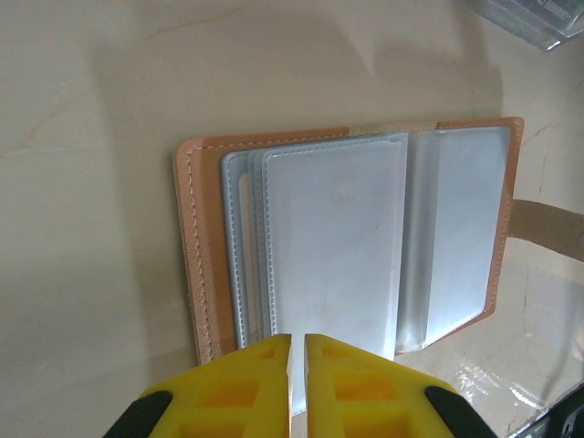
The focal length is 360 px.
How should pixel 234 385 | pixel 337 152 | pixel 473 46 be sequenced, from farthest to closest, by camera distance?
pixel 473 46 > pixel 337 152 > pixel 234 385

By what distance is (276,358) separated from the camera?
0.252 ft

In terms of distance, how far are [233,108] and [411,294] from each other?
0.10m

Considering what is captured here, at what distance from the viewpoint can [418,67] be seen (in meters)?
0.14

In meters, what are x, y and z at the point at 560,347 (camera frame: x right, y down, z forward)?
(0.214, 0.103, 0.283)

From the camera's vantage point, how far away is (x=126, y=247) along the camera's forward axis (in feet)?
0.32

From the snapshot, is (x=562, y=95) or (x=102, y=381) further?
(x=562, y=95)

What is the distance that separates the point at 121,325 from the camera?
0.10 m

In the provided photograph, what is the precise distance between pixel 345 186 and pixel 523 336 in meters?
0.21

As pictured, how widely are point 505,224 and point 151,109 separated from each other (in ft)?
0.56

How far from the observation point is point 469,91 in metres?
0.15

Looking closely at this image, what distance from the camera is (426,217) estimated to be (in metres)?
0.14

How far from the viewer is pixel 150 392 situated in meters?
0.06

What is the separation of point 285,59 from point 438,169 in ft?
0.24

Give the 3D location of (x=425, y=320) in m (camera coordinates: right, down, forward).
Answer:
(0.059, 0.045, 0.158)

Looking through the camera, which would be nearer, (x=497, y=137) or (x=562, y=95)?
(x=497, y=137)

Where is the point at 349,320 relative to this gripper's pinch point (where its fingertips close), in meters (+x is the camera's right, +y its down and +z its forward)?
(0.020, 0.004, 0.041)

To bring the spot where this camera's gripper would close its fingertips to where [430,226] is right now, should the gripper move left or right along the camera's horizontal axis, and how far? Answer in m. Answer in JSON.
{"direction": "right", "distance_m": 0.054}

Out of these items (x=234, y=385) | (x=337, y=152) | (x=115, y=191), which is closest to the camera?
(x=234, y=385)

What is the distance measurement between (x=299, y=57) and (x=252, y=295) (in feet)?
0.25

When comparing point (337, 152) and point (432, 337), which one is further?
point (432, 337)

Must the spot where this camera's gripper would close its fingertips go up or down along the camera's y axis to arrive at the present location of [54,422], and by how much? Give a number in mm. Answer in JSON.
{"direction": "down", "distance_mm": 22}

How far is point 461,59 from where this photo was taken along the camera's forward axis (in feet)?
0.48

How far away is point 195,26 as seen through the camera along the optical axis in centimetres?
9.3

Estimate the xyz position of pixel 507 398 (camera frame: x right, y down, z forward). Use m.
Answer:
(0.154, 0.129, 0.254)

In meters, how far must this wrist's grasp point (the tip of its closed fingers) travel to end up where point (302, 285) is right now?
0.03

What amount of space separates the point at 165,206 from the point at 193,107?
0.03 metres
